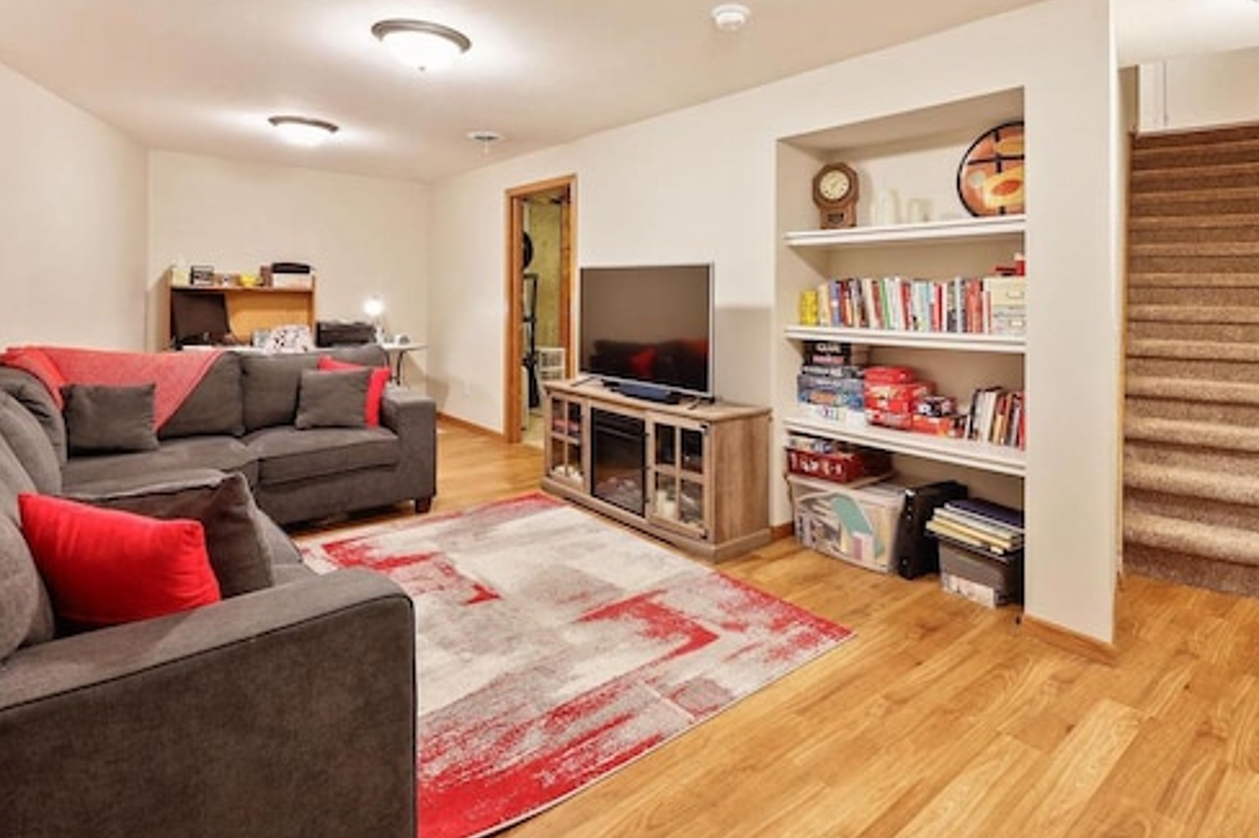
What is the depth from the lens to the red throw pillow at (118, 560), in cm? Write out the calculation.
Edges: (34, 560), (211, 560)
True size parallel to the image plane ≈ 32.9 cm
Apparent size = 211 - 34 = 177 px
Focal length ≈ 700 px
Distance from the camera = focal length × true size / apparent size = 700 × 32.9 / 177 = 130.1 cm
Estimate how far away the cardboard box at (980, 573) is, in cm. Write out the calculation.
Edges: (938, 568), (1023, 584)
True size parallel to the image plane ≈ 34.6 cm
Apparent size = √((1023 - 938)² + (584 - 568)²) = 86 px
Distance from the camera = focal length × true size / apparent size = 700 × 34.6 / 86 = 281.6 cm
